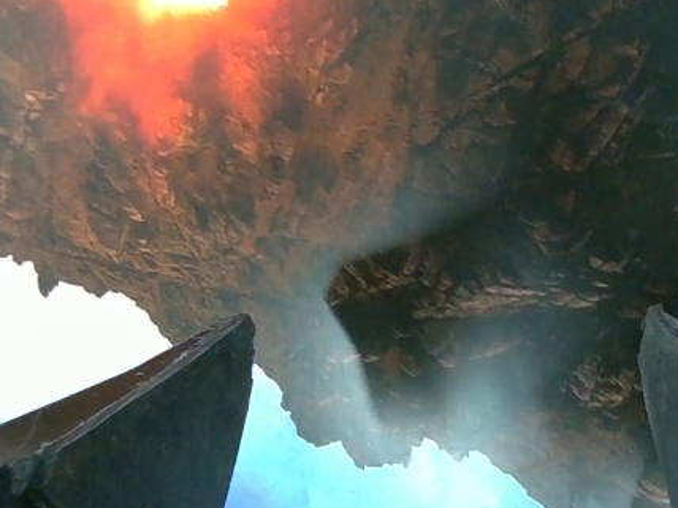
**Question:** Along the viewing direction, how far away is the surface at (13, 15)? In inches, please. Roughly is fine. Spell it out.
**Answer:** Eight inches

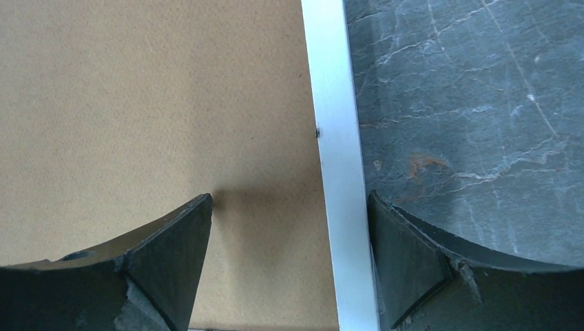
**Question:** Along the viewing direction, how far away is the surface at (494, 146)? In inches, please. Roughly is fine. Spell it out.
**Answer:** Five inches

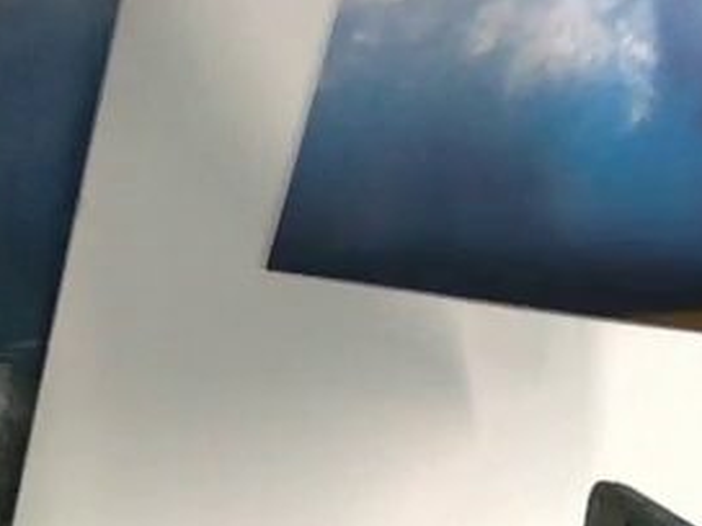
**Question:** Along the viewing direction, how far away is the surface at (171, 315)? In inches, please. Roughly is fine. Spell it out.
**Answer:** Six inches

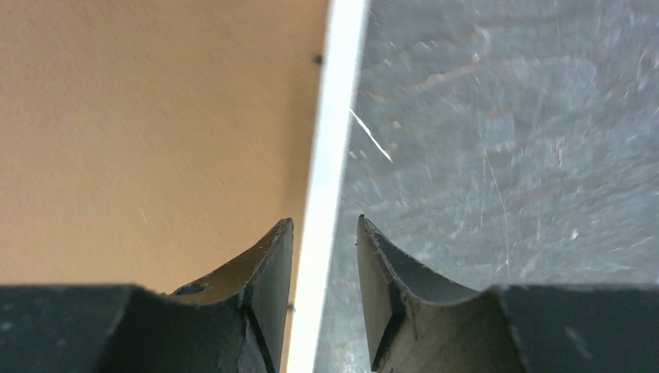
**Question:** Along the viewing direction, how far away is the surface at (272, 330)? In inches, please. Roughly is fine. Spell it out.
**Answer:** Four inches

